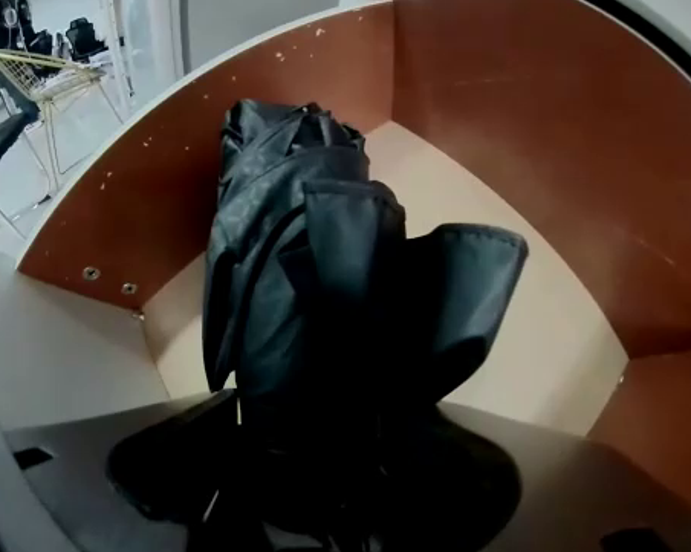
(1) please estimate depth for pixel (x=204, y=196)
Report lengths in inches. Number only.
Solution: 4.7
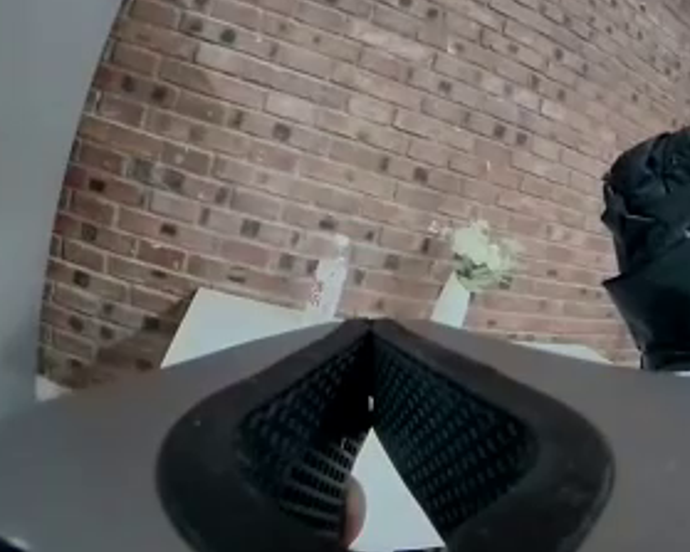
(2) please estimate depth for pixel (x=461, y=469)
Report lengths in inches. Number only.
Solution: 3.4
